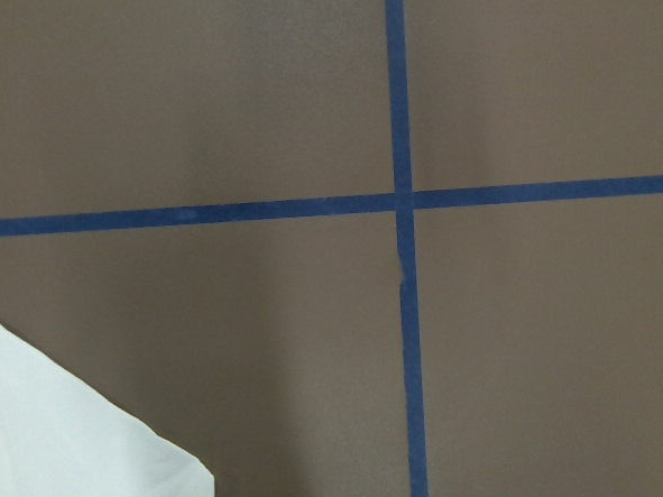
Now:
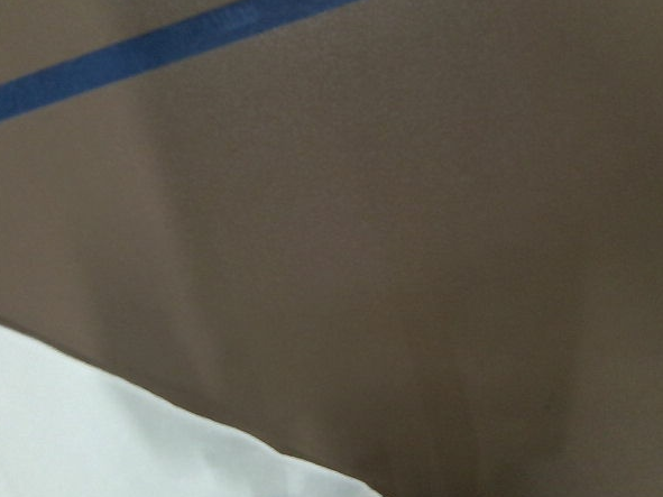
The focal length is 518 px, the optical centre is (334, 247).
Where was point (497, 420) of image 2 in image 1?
[273, 437]
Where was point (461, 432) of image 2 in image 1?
[254, 441]
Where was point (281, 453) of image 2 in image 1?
[158, 436]
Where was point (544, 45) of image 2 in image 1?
[328, 261]
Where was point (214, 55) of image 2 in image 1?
[170, 227]
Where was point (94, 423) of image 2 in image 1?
[59, 401]
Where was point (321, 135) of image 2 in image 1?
[215, 278]
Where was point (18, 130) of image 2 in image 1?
[57, 239]
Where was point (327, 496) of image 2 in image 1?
[178, 463]
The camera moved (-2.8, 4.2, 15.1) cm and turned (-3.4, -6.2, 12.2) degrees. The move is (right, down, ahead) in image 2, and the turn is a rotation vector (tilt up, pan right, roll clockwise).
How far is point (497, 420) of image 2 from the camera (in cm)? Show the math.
In image 1: (273, 437)
Lens distortion: small
With the camera's turn undone = (273, 437) rotated by (3.4, 6.2, -12.2) degrees = (367, 405)
Disparity in x = 367 - 497 = -130 px
Pixels from centre = 367 - 334 = 33 px
Depth = (focal length × move right - pixels from centre × move ahead) / disparity = (518 × (-2.8) - 33 × 15.1) / (-130) = (-1450.4 - 498.3) / (-130) = -1948.7 / (-130) = 15.0 cm
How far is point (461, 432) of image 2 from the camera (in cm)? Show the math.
In image 1: (254, 441)
Lens distortion: small
With the camera's turn undone = (254, 441) rotated by (3.4, 6.2, -12.2) degrees = (350, 412)
Disparity in x = 350 - 461 = -111 px
Pixels from centre = 350 - 334 = 16 px
Depth = (focal length × move right - pixels from centre × move ahead) / disparity = (518 × (-2.8) - 16 × 15.1) / (-111) = (-1450.4 - 241.6) / (-111) = -1692 / (-111) = 15.2 cm
